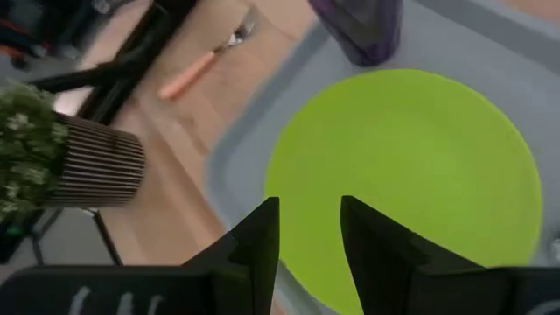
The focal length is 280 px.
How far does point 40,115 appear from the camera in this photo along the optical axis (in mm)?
317

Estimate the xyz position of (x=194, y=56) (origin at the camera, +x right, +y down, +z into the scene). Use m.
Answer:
(-0.134, -0.159, 0.439)

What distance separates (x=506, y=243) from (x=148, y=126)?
0.475m

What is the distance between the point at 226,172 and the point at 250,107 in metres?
0.092

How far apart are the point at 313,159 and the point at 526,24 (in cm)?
21.9

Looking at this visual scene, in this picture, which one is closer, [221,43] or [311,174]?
[311,174]

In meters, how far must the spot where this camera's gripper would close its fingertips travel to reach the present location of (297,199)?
0.207

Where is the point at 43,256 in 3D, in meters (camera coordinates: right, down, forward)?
(-0.452, 0.186, 0.534)

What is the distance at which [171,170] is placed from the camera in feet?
1.385

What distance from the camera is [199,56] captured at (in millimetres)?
435

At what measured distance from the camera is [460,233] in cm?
24.6

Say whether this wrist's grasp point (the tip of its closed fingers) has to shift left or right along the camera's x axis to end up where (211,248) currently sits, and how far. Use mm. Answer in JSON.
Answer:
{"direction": "left", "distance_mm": 27}

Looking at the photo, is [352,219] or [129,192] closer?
[352,219]

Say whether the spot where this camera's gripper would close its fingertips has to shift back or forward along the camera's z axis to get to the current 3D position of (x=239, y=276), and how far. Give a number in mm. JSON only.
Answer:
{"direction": "back", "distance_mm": 57}

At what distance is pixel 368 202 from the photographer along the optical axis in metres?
0.288

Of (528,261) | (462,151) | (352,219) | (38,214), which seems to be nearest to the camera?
(352,219)

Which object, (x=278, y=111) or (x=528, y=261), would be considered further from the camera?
(x=278, y=111)

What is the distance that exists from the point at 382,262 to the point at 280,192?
0.825ft

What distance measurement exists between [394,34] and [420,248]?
279mm

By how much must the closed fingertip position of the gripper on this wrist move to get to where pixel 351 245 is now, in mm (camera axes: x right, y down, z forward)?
(12, 10, -17)

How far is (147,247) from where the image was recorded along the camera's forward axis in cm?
41.9

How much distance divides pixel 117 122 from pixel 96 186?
6.08 inches

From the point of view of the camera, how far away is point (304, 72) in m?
0.348

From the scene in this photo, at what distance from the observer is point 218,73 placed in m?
0.411

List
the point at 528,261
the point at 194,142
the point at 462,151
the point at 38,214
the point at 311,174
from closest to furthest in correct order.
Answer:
1. the point at 528,261
2. the point at 462,151
3. the point at 311,174
4. the point at 194,142
5. the point at 38,214

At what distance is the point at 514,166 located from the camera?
0.743 feet

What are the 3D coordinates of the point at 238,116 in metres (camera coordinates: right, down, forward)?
(-0.056, -0.055, 0.372)
